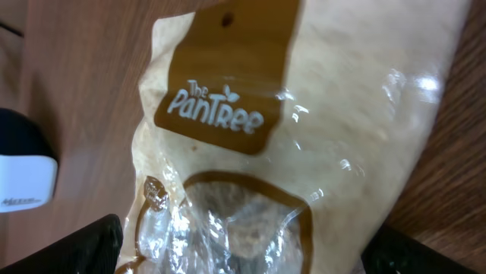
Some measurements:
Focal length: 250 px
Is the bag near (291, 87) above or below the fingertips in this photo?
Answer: above
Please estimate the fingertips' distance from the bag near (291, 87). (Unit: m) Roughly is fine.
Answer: 0.06 m
